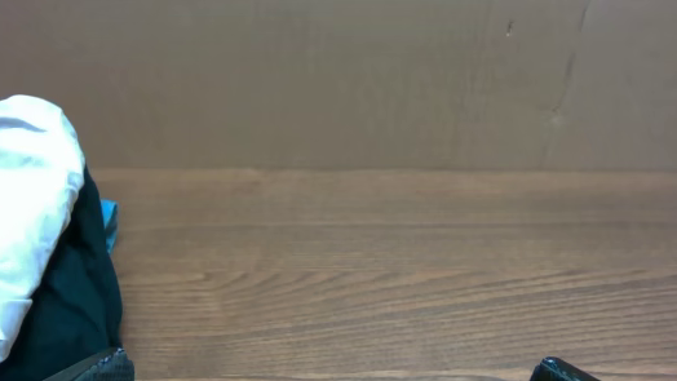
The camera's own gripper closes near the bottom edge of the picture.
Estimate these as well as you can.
Please estimate how far the blue cloth at (114, 216) lies ahead of the gripper tips along its pointing axis. (in centimeters) Return JSON.
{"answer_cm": 30.0}
What lateral correction lines the TCP up with the blue cloth at (114, 216) in centimeters? Return JSON. Use signs: + is right.
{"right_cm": -21.6}
